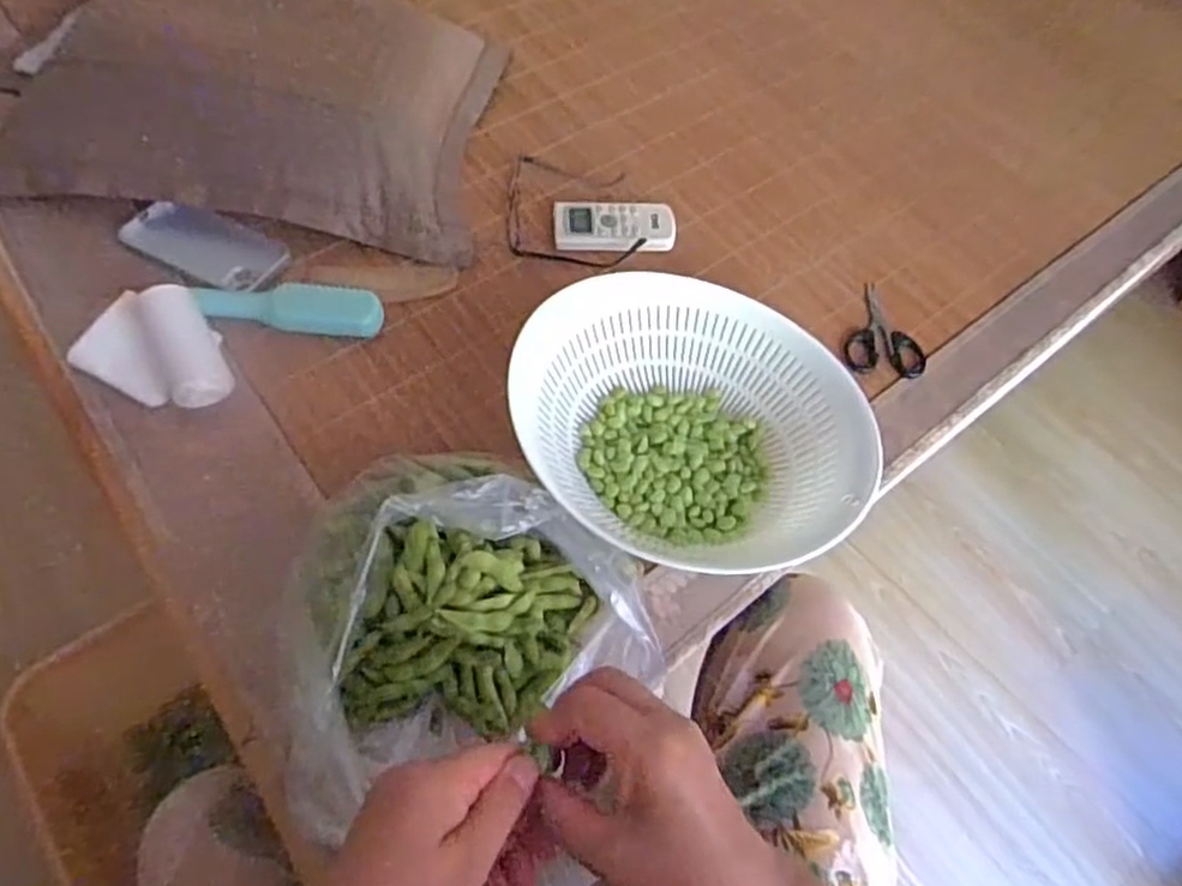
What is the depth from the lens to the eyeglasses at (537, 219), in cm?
81.2
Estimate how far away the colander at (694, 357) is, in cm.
62.7
